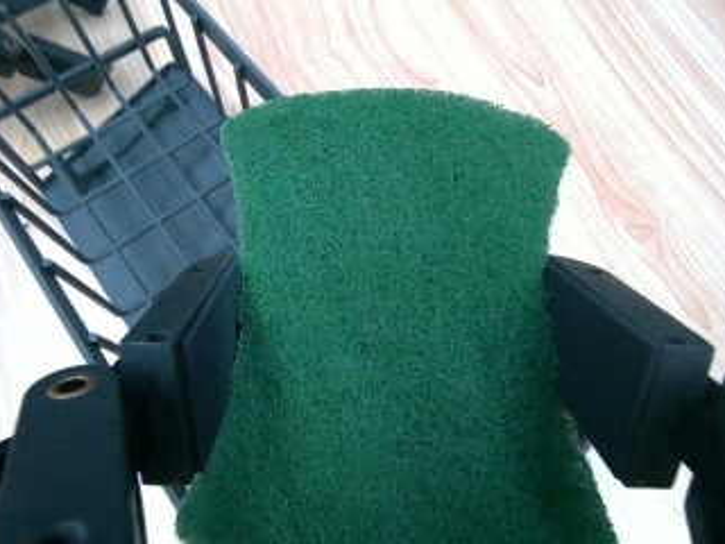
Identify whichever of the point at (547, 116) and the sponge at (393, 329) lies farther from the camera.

The point at (547, 116).

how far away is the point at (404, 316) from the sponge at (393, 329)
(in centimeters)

0.3 cm.

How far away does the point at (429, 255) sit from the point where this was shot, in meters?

0.087 m.

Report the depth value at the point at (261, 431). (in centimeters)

8.5 cm.

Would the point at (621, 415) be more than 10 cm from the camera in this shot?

No.

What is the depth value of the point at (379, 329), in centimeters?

8.5 cm.

